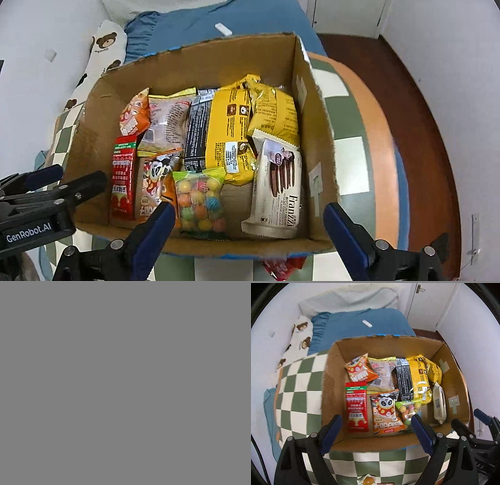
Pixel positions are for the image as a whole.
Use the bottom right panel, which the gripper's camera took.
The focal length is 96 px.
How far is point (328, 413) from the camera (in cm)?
17.0
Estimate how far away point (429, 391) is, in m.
0.239
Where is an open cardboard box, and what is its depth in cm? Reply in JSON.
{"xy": [329, 384], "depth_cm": 18.9}
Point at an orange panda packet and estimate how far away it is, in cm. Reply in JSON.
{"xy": [386, 412], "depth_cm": 22.2}
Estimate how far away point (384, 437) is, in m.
0.217
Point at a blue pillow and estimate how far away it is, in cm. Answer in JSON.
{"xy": [360, 328], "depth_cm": 85.6}
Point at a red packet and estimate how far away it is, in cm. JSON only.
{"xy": [357, 407], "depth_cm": 23.2}
